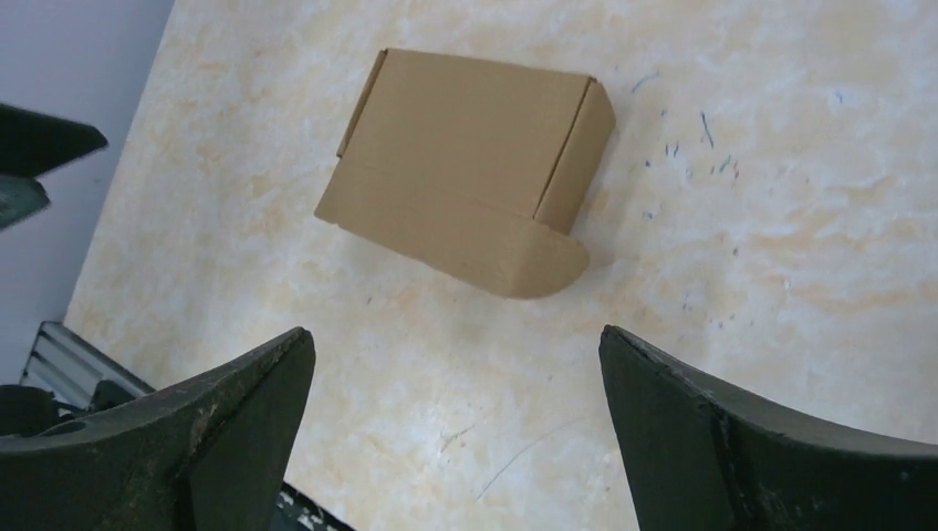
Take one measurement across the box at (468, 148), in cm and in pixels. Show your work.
Physical span ~ 14.3 cm
Opposite edges: (445, 272), (485, 60)
Span in the image = sqrt((485 - 445)**2 + (272 - 60)**2) = 216 px
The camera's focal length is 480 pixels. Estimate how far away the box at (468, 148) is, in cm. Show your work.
Distance from the camera = focal length * physical span / span in the image = 480 * 14.3 / 216 = 31.8 cm
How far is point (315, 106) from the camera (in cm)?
47.3
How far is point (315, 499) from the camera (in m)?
0.38
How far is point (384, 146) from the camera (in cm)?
34.5
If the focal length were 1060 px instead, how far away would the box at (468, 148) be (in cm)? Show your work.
Distance from the camera = focal length * physical span / span in the image = 1060 * 14.3 / 216 = 70.2 cm
